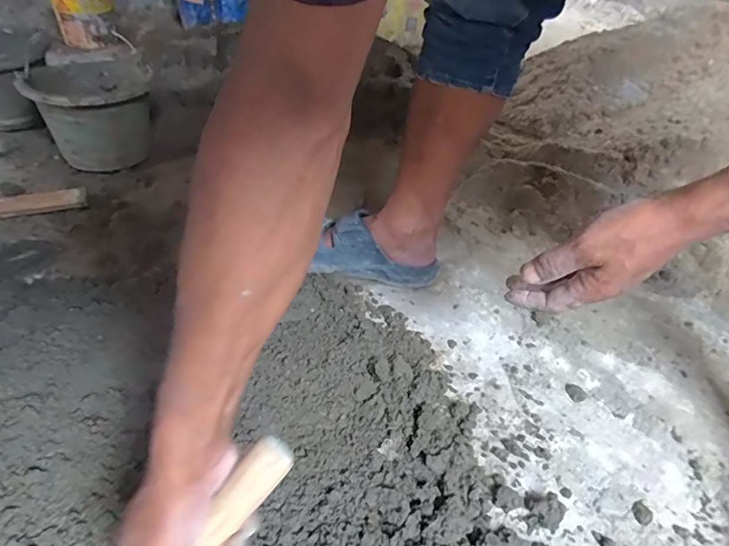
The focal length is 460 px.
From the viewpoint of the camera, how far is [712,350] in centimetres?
70.6

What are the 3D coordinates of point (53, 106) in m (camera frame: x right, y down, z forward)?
(-0.517, -0.277, 0.724)

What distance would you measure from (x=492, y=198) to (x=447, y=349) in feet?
1.27

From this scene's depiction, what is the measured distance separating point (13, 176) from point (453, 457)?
879 millimetres

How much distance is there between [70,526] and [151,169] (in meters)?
0.69

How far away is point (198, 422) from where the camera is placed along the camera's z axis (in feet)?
0.94

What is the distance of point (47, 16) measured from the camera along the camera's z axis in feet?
4.85

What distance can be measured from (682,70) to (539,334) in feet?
2.32

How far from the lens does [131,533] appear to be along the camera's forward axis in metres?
0.28

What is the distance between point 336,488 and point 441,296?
1.137ft

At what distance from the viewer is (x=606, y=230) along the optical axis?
0.35 metres

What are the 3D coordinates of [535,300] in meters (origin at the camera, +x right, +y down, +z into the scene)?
(0.146, 0.024, 0.410)

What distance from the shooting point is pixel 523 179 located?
912mm

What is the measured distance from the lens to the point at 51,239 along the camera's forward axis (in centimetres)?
68.0

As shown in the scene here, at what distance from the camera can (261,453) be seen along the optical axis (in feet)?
1.02

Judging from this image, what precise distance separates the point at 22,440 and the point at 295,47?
0.46m

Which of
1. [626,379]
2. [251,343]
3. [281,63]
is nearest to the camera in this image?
[281,63]

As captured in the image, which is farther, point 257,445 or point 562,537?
point 562,537

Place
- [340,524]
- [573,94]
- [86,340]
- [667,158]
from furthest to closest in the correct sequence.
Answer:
[573,94], [667,158], [86,340], [340,524]

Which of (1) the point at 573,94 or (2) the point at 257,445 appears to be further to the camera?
(1) the point at 573,94

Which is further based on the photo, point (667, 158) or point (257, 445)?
point (667, 158)

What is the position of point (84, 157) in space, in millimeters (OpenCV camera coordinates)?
(-514, -212, 803)

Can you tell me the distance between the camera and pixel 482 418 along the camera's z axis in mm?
560
